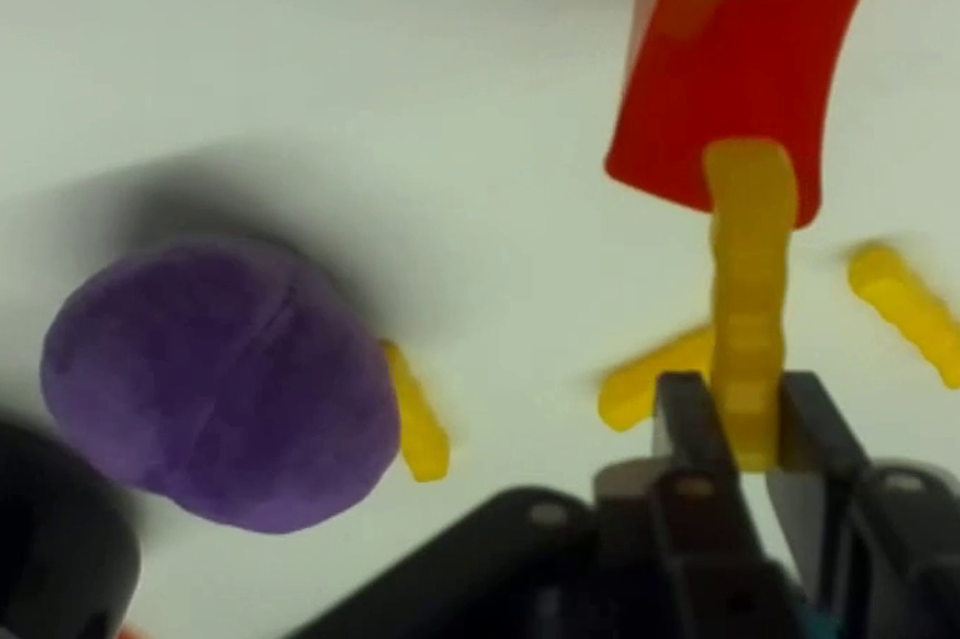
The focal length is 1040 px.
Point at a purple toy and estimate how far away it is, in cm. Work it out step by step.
Position in the image: (218, 383)
Edge pixels: (62, 307), (399, 448)
Size in the image = √((399 − 62)² + (448 − 307)²) = 365 px
True size ≈ 8.7 cm
Depth = focal length × true size ÷ size in the image = 1040 × 8.7 ÷ 365 = 24.8 cm
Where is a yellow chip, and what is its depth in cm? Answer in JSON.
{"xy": [751, 268], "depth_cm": 15.8}
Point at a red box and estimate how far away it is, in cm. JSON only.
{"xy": [747, 57], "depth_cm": 17.9}
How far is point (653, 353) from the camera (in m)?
0.304
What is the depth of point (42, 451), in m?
0.334
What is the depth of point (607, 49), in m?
0.236
